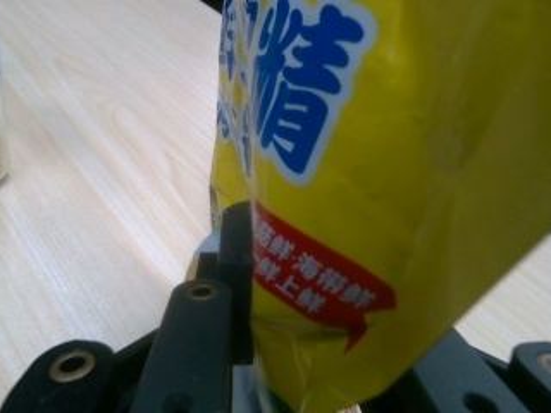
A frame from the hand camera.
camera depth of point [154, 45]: 428 millimetres
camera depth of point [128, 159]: 261 millimetres
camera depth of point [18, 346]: 145 millimetres
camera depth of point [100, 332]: 163 millimetres
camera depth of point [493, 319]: 281 millimetres
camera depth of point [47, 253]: 181 millimetres
